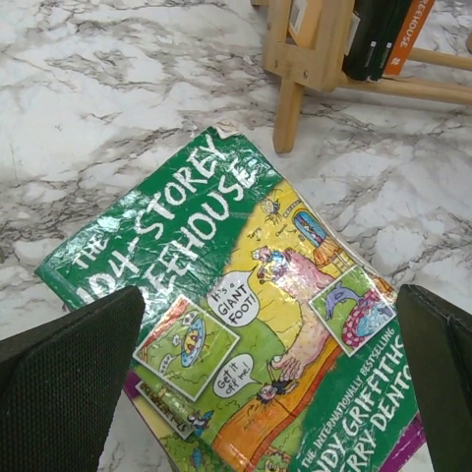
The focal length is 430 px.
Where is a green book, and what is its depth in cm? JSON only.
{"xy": [269, 363], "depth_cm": 22.3}
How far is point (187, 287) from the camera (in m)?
0.22
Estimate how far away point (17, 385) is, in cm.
7.8
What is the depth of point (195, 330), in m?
0.22
